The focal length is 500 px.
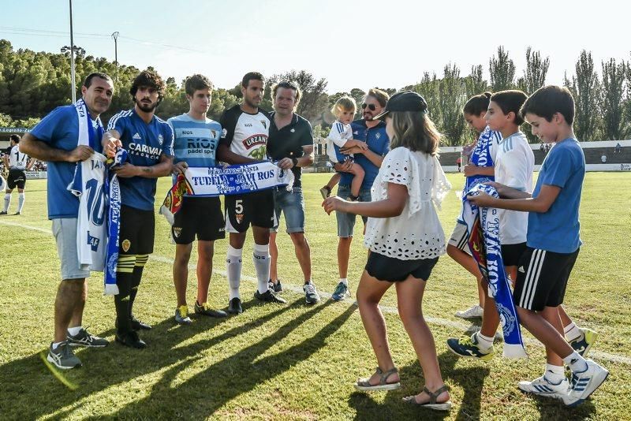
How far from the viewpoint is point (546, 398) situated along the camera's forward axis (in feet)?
11.0

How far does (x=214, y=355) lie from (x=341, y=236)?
241 cm

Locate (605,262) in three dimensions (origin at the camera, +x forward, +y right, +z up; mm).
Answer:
(7445, 4342, -786)

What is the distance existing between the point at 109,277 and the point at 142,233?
1.86ft

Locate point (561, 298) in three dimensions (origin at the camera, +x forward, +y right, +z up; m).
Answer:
(3.35, 1.66, -0.59)

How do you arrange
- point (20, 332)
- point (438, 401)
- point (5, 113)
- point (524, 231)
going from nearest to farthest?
point (438, 401) < point (524, 231) < point (20, 332) < point (5, 113)

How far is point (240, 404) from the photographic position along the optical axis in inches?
130

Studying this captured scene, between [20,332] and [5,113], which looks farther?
[5,113]

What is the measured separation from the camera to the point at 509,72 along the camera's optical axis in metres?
65.1

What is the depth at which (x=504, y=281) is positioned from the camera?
3.34m

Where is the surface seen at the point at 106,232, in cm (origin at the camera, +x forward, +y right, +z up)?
(417, -176, -18)

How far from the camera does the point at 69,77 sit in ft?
198

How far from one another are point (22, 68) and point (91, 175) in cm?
6589

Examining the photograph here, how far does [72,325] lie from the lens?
4.46m

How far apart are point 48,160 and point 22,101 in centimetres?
6534

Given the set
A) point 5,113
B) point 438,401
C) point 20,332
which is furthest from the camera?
point 5,113

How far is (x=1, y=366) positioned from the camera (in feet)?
12.7

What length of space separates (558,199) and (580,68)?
218 feet

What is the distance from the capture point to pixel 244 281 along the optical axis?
6727 mm

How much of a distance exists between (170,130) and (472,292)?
394 centimetres

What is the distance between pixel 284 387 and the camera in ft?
11.6

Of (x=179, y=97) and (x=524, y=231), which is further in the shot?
(x=179, y=97)

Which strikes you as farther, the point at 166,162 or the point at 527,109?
the point at 166,162
